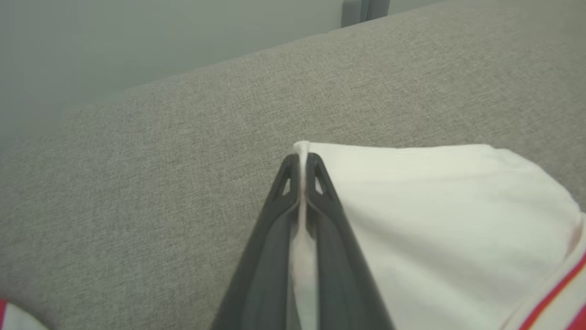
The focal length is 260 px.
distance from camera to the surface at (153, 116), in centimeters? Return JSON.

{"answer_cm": 19.5}

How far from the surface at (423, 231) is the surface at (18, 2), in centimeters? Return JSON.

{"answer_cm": 55.7}

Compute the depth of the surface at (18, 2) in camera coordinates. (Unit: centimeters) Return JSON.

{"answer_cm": 32.5}

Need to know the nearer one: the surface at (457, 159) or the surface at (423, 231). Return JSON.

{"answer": "surface at (423, 231)"}

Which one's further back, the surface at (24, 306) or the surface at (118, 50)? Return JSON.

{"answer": "surface at (118, 50)"}

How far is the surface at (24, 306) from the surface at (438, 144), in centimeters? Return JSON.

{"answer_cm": 24.6}

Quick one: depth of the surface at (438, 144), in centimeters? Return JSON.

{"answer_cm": 15.4}

